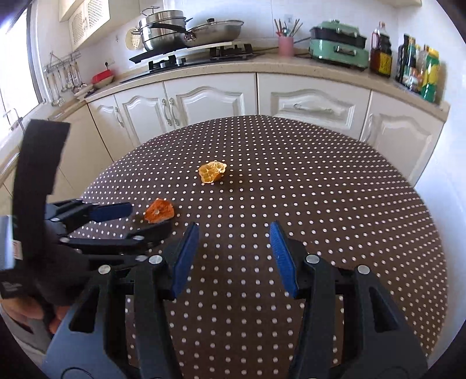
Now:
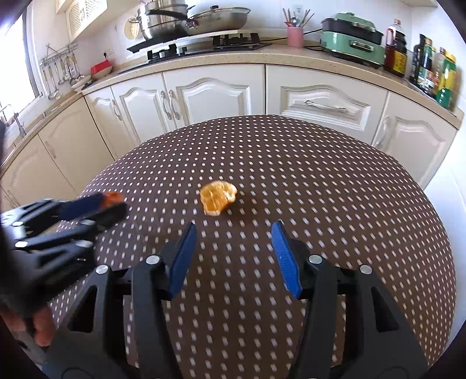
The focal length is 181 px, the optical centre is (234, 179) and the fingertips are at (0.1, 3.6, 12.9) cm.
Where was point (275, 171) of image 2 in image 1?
[270, 168]
